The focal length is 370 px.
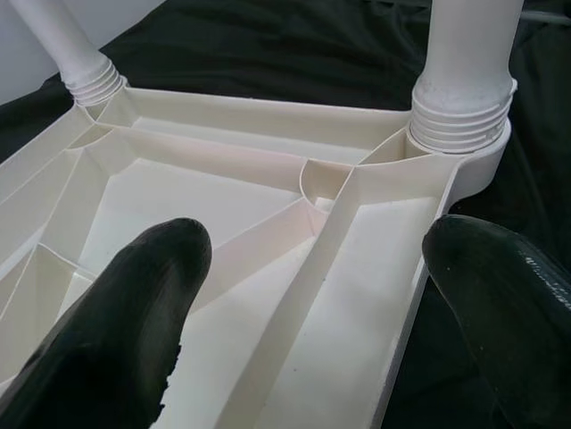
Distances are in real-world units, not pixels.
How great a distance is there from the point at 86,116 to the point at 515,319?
38.7cm

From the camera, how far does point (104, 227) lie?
0.894 feet

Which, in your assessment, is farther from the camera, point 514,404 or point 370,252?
point 370,252

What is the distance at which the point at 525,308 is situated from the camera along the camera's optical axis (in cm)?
6.4

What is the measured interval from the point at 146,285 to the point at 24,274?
187mm

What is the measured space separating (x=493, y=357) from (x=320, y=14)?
0.421 meters

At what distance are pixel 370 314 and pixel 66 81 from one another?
0.352 metres

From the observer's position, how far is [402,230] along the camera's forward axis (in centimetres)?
19.9

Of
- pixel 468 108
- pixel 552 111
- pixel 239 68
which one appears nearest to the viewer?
pixel 468 108

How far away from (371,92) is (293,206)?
16.6 cm

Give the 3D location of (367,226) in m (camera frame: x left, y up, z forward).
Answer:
(-0.045, -0.008, 0.206)

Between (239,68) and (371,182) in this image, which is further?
(239,68)

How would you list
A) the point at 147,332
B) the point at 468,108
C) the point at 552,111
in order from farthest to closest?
1. the point at 552,111
2. the point at 468,108
3. the point at 147,332

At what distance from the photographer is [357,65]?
33.9 centimetres

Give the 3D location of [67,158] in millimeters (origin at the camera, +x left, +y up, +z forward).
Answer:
(185, 46, 302)

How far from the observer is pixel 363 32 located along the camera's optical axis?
369 millimetres

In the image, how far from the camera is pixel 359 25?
379mm

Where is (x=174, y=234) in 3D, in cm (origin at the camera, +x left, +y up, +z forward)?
(2.8, -0.5, 8.8)

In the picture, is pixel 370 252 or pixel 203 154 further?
pixel 203 154

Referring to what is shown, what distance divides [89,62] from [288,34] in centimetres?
20.5

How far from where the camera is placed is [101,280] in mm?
67

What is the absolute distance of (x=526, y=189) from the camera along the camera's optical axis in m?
0.211

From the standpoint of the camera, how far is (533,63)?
10.99 inches
